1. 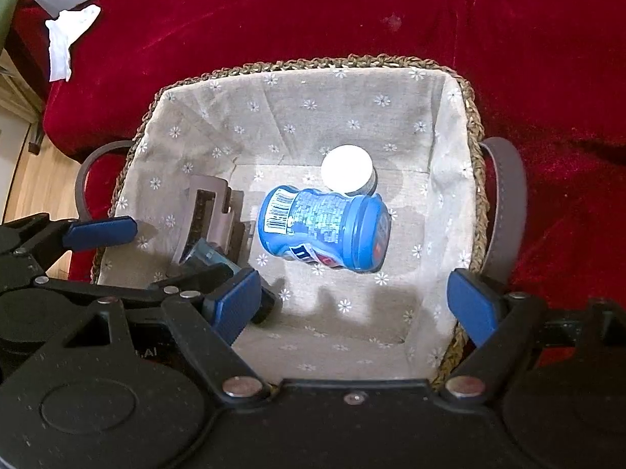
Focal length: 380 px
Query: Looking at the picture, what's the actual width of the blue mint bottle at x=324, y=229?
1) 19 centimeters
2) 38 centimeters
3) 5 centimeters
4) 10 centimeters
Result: 3
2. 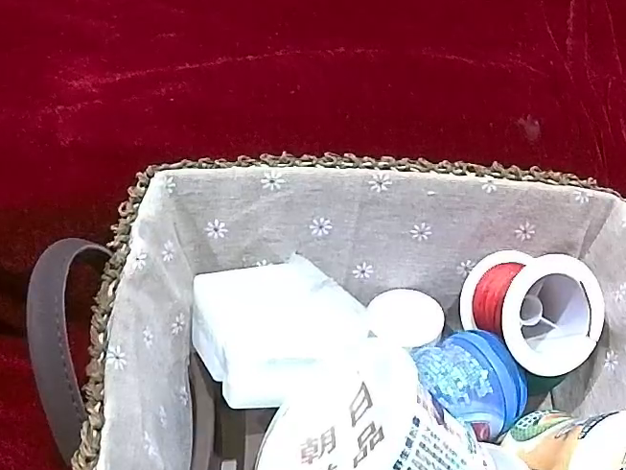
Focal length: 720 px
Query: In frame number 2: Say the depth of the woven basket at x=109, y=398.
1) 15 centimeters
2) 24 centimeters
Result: 2
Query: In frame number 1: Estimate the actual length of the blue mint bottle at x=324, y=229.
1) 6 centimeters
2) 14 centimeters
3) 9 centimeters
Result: 3
